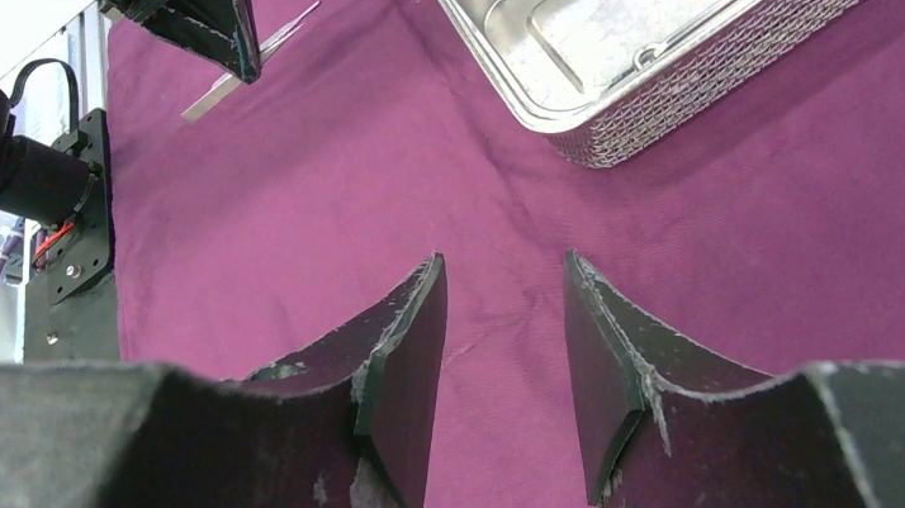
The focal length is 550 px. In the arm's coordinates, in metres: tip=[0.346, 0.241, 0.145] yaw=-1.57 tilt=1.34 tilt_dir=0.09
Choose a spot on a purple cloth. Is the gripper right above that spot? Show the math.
Purple cloth: at (823, 228)
Going straight down, the gripper lands at: (605, 351)
Error right in the image ≈ 0.103 m
Error up in the image ≈ 0.047 m
Image right, in the arm's axes = (cos(yaw), sin(yaw)) = (cos(-1.57), sin(-1.57)) = (0.001, -1.000)
Image up, in the arm's axes = (-sin(yaw), cos(yaw)) = (1.000, 0.001)
Move = error right × image right + error up × image up = 0.103 × (0.001, -1.000) + 0.047 × (1.000, 0.001) = (0.047, -0.103) m
Target = tip + move = (0.346, 0.241) + (0.047, -0.103) = (0.393, 0.138) m
Length of the move = √(0.047² + (-0.103)²) = 0.113 m
Lined up (within 0.02 m)? 0.113 ≥ 0.02, so no
